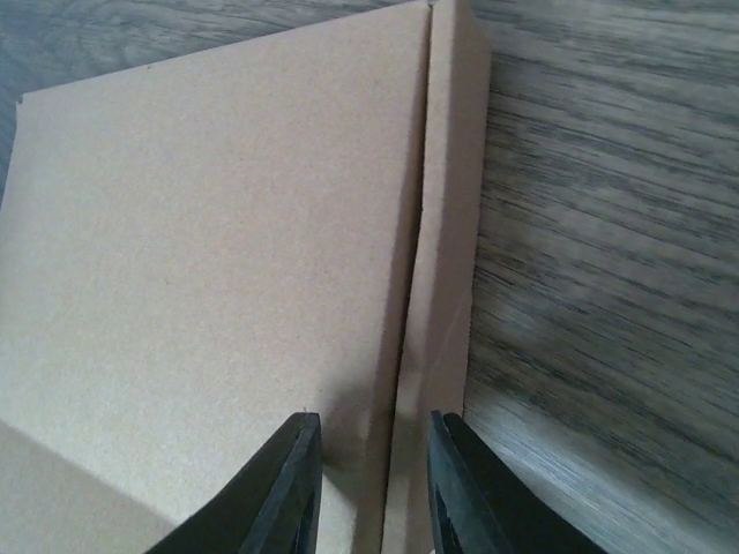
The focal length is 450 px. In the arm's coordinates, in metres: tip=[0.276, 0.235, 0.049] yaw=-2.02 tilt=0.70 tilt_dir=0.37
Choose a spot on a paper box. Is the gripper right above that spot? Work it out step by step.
Paper box: pixel (239, 222)
Where the gripper would land: (374, 439)
Gap right in the picture ≈ -0.045 m
Gap up in the picture ≈ 0.050 m
Picture right, in the arm's axes = (cos(yaw), sin(yaw)) = (cos(-2.02), sin(-2.02)) = (-0.434, -0.901)
Picture up, in the arm's axes = (-sin(yaw), cos(yaw)) = (0.901, -0.434)
Move = gap right × picture right + gap up × picture up = -0.045 × (-0.434, -0.901) + 0.050 × (0.901, -0.434) = (0.065, 0.019) m
Target = tip + move = (0.276, 0.235) + (0.065, 0.019) = (0.341, 0.254) m
Distance to move = √(0.065² + 0.019²) = 0.068 m
Lined up (within 0.02 m)? 0.068 ≥ 0.02, so no
